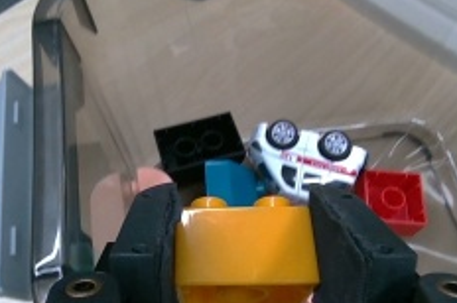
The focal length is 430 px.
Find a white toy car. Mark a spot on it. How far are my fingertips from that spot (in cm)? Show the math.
Where the fingertips would meet: at (242, 227), depth ≈ 11.4 cm
White toy car: at (300, 158), depth ≈ 22.6 cm
Forward = object depth - fingertip depth = 22.6 - 11.4 = 11.2 cm
Right of the fingertips ≈ 4.0 cm
Down from the fingertips ≈ -2.9 cm
Distance = √(forward² + right² + down²) = √(11.2² + 4.0² + (-2.9)²) = 12.2 cm
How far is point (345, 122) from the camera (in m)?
0.286
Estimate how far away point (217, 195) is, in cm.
22.6
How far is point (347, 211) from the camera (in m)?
0.088
